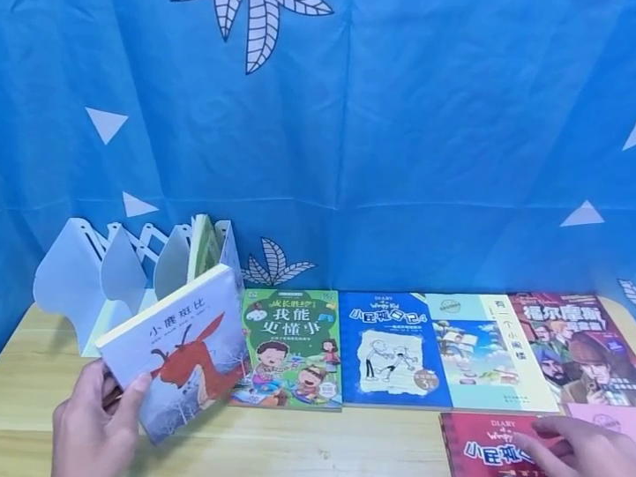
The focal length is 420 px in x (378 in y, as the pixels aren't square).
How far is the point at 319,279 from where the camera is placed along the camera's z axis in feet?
2.331

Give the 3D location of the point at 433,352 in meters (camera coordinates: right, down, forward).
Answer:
(0.169, 0.187, 0.641)

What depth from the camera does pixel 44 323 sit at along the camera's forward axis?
2.175ft

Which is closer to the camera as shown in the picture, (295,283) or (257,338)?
(257,338)

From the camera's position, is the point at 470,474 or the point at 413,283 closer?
the point at 470,474

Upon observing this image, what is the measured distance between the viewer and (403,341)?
0.652 metres

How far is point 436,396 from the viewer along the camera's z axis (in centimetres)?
59.3

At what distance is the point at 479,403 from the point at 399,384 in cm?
10.3

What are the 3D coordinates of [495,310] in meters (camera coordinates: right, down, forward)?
(0.282, 0.128, 0.703)

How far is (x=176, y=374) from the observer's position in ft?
1.432

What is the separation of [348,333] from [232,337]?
232 mm

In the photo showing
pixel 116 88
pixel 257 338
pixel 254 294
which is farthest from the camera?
pixel 254 294

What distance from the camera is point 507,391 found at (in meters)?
0.598

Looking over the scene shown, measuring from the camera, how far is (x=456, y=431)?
1.813 feet

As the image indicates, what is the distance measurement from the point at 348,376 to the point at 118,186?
0.444 meters

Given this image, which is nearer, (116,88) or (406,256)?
(116,88)

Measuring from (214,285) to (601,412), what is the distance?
1.751 ft

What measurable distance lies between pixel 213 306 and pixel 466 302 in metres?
0.452

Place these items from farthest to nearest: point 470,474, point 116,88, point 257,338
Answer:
point 257,338, point 470,474, point 116,88

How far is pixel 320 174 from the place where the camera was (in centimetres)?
52.9

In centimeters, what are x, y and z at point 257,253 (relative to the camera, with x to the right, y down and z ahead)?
(-9.7, 2.7, 65.8)

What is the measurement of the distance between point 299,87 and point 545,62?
244mm

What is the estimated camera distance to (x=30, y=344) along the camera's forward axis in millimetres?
634
